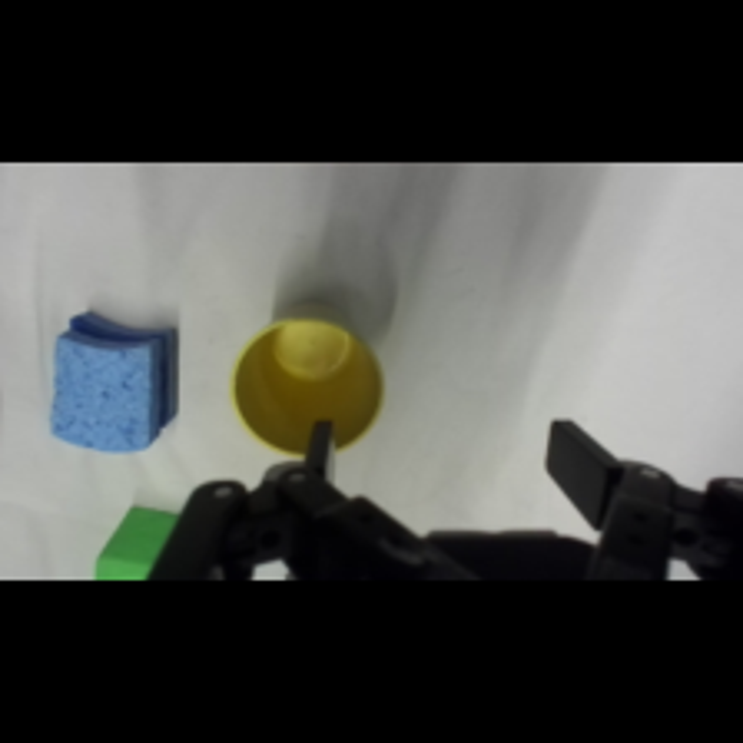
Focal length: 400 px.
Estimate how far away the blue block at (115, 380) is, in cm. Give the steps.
True size ≈ 7.9 cm
Endpoints: (112, 449), (119, 323)
Apparent size = √((119 - 112)² + (449 - 323)²) = 126 px
Depth = focal length × true size / apparent size = 400 × 7.9 / 126 = 25.1 cm
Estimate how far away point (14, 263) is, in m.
0.24
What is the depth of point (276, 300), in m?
0.26
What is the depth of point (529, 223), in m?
0.26
